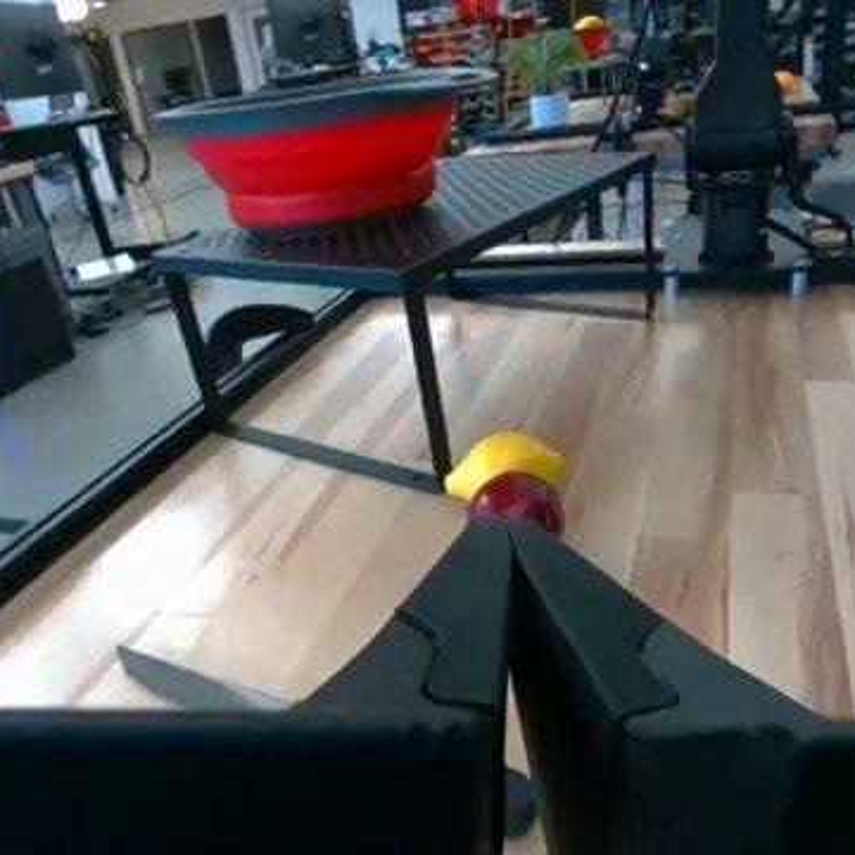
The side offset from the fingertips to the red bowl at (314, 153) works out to 3.2 in left.
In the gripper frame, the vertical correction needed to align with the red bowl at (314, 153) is 2.2 in up.
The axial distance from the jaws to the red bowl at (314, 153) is 14.6 in.
